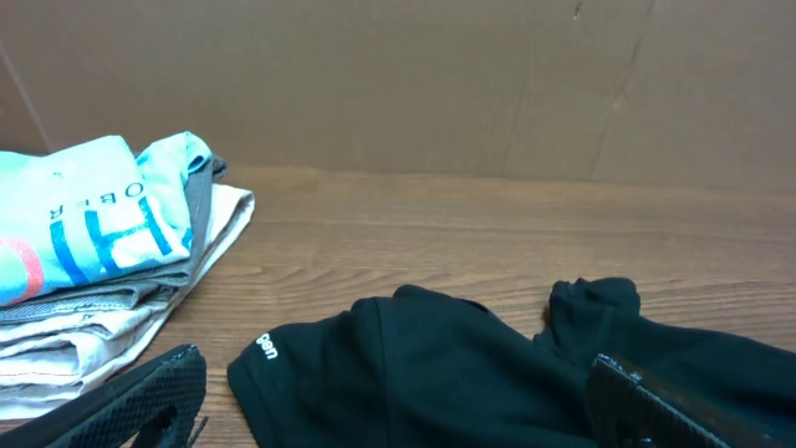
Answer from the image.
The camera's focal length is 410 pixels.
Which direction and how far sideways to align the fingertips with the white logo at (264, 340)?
Close to 0.09 meters left.
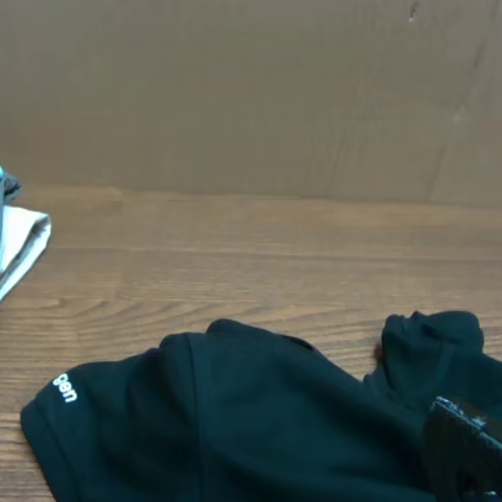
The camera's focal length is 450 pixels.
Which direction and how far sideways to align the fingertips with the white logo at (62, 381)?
Close to 0.09 meters left.
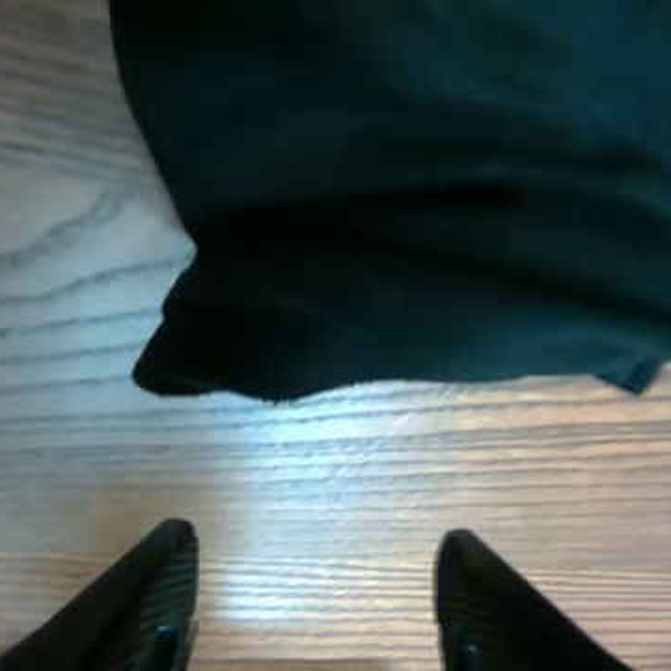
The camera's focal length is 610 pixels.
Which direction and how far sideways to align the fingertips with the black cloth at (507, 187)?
Close to 0.04 meters right.
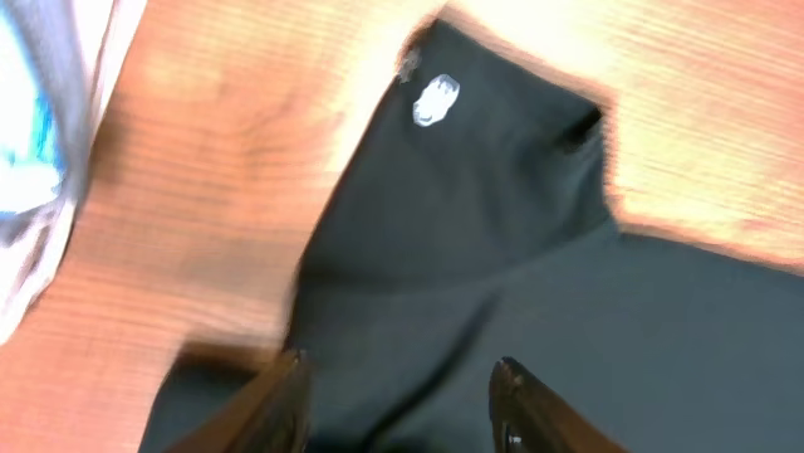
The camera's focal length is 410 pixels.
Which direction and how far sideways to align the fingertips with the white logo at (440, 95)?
Close to 0.02 meters right.
